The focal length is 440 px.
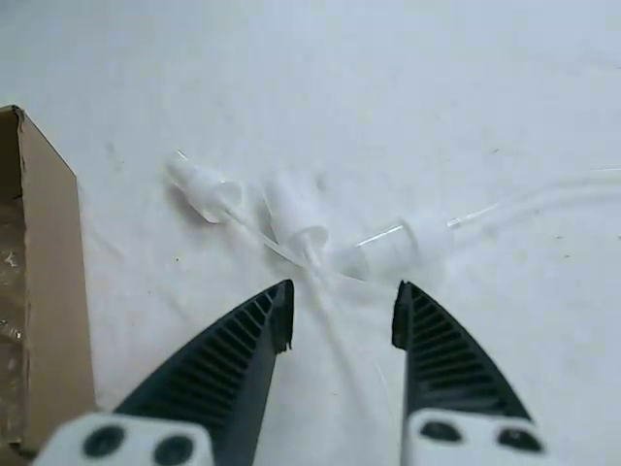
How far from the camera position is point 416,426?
0.08m

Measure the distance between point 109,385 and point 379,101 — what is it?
20.0 centimetres

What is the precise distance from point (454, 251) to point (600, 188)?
0.08 metres

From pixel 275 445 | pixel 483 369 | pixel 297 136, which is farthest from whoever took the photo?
pixel 297 136

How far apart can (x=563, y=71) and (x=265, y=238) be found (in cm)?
19.8

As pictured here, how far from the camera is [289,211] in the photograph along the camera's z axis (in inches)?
8.60

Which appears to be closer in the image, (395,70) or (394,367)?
(394,367)

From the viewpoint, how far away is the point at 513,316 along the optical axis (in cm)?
19.1

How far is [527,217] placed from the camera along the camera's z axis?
21.2 cm

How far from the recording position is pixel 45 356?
0.16 metres

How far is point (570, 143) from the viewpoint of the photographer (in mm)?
231

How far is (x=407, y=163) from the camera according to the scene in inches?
9.12

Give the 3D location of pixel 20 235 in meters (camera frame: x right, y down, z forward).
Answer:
(-0.145, 0.004, 0.224)

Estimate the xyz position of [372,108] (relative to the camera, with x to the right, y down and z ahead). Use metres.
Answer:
(0.038, -0.069, 0.252)

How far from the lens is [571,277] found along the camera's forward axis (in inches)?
7.76

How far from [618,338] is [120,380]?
210 millimetres

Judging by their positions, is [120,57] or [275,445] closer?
[275,445]

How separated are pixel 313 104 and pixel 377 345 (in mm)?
142

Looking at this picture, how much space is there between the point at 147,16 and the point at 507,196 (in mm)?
261

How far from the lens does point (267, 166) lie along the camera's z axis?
23.6 centimetres

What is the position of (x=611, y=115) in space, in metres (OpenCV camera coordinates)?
(0.166, -0.061, 0.238)

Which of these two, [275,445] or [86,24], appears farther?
[86,24]

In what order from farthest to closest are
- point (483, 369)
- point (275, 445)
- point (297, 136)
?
point (297, 136) → point (275, 445) → point (483, 369)
